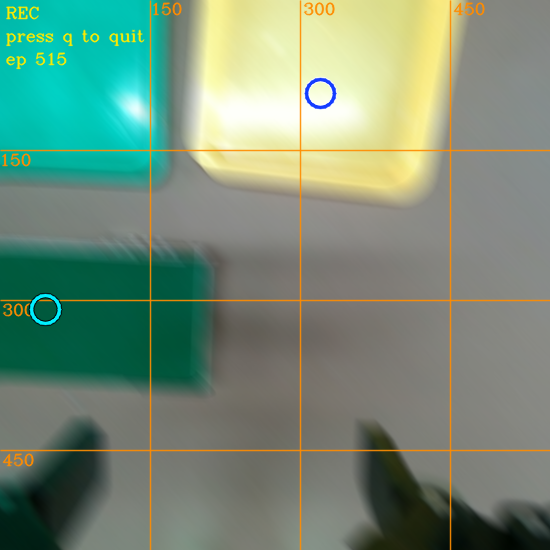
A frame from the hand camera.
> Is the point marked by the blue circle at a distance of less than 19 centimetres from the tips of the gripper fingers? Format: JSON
{"estimate": false}
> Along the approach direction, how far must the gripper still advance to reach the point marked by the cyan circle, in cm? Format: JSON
{"estimate_cm": 31.9}
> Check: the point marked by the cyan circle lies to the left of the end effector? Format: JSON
{"estimate": true}
